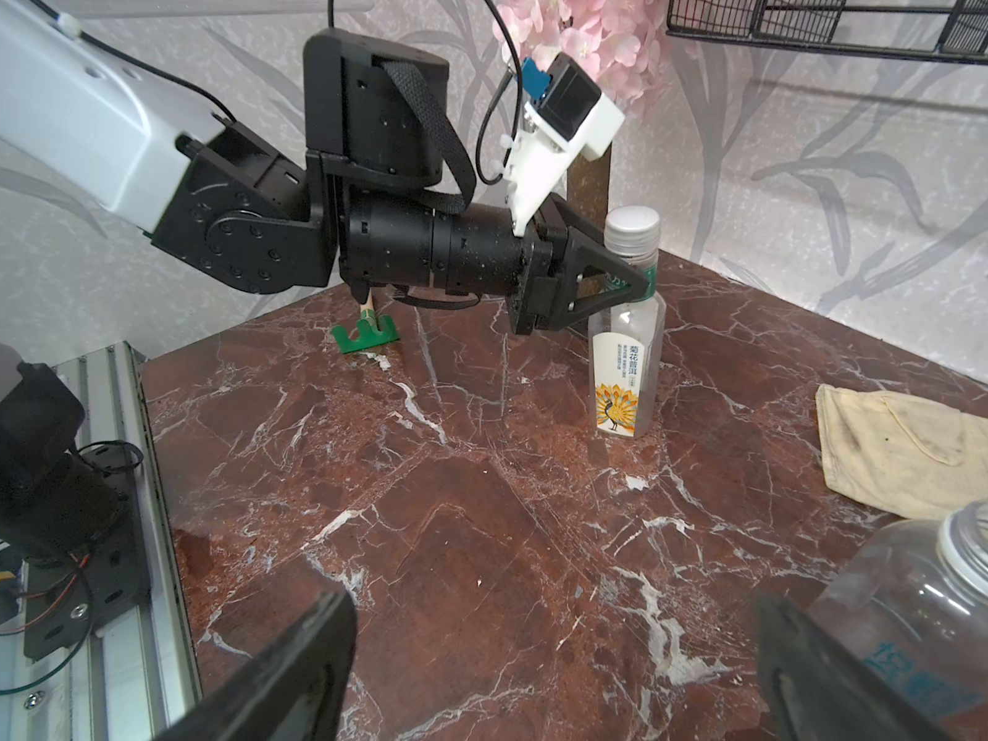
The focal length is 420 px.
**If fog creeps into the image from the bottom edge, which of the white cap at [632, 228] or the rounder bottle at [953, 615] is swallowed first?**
the rounder bottle

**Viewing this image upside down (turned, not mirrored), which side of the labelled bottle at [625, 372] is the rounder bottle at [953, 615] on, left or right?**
left

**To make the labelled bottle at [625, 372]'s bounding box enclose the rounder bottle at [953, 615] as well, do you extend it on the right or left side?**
right

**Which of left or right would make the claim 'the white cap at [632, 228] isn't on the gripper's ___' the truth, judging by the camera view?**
left

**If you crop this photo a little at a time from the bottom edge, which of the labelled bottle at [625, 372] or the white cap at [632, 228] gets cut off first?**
the labelled bottle

